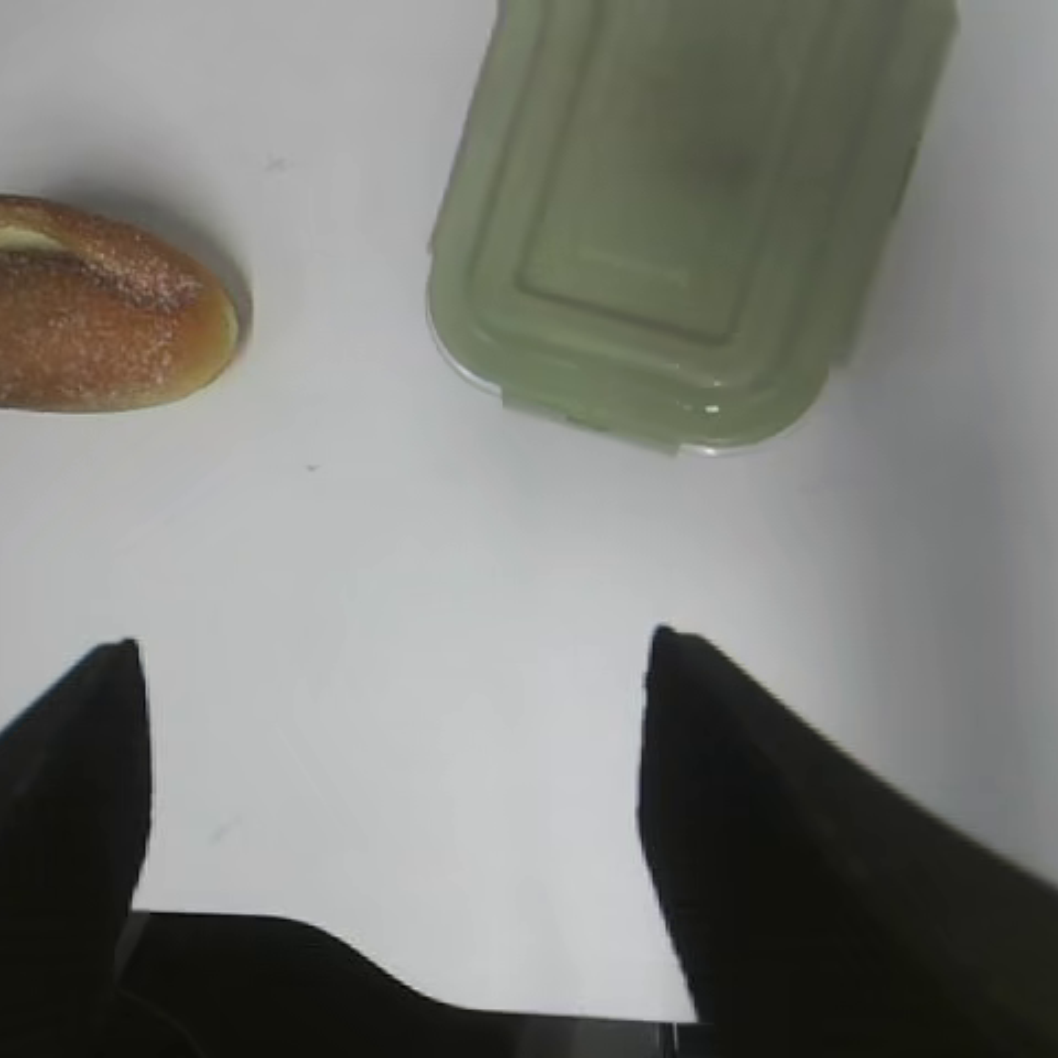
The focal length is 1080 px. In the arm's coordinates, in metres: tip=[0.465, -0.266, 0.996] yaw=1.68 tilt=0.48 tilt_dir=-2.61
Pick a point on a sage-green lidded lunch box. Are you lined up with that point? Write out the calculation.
Sage-green lidded lunch box: pixel (684, 210)
Where the gripper would land: (524, 576)
Offset right in the image ≈ 0.042 m
Offset up in the image ≈ 0.093 m
Image right, in the arm's axes = (cos(yaw), sin(yaw)) = (cos(1.68), sin(1.68)) = (-0.109, 0.994)
Image up, in the arm's axes = (-sin(yaw), cos(yaw)) = (-0.994, -0.109)
Move = offset right · image right + offset up · image up = 0.042 · (-0.109, 0.994) + 0.093 · (-0.994, -0.109) = (-0.097, 0.032) m
Goal = tip + move = (0.465, -0.266) + (-0.097, 0.032) = (0.368, -0.234) m
Length of the move = √((-0.097)² + 0.032²) = 0.102 m
Lined up (within 0.02 m)? 0.102 ≥ 0.02, so no
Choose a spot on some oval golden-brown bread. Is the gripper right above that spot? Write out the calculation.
Oval golden-brown bread: pixel (58, 303)
Where the gripper would land: (524, 576)
Offset right in the image ≈ -0.126 m
Offset up in the image ≈ 0.079 m
Image right, in the arm's axes = (cos(yaw), sin(yaw)) = (cos(1.68), sin(1.68)) = (-0.109, 0.994)
Image up, in the arm's axes = (-sin(yaw), cos(yaw)) = (-0.994, -0.109)
Move = offset right · image right + offset up · image up = -0.126 · (-0.109, 0.994) + 0.079 · (-0.994, -0.109) = (-0.065, -0.134) m
Goal = tip + move = (0.465, -0.266) + (-0.065, -0.134) = (0.400, -0.400) m
Length of the move = √((-0.065)² + (-0.134)²) = 0.149 m
Lined up (within 0.02 m)? 0.149 ≥ 0.02, so no
